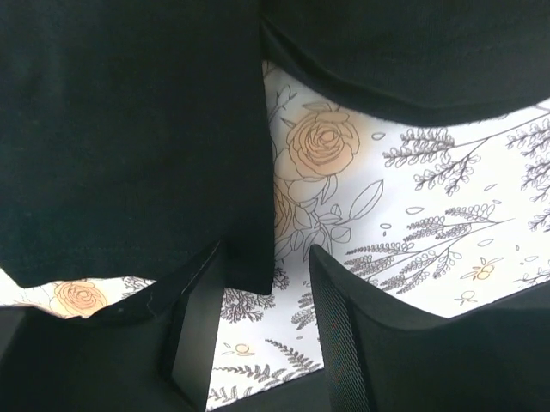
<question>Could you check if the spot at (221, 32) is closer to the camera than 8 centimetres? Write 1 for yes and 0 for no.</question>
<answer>0</answer>
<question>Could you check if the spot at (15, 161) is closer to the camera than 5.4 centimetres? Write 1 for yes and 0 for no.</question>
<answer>0</answer>
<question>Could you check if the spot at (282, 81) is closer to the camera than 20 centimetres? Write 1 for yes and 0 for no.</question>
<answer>1</answer>
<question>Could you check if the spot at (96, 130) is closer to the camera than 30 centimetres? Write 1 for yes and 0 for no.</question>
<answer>1</answer>
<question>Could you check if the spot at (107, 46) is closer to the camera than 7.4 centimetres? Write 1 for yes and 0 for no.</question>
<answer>0</answer>
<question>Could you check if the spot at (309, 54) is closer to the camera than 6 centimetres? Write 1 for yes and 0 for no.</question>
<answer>0</answer>
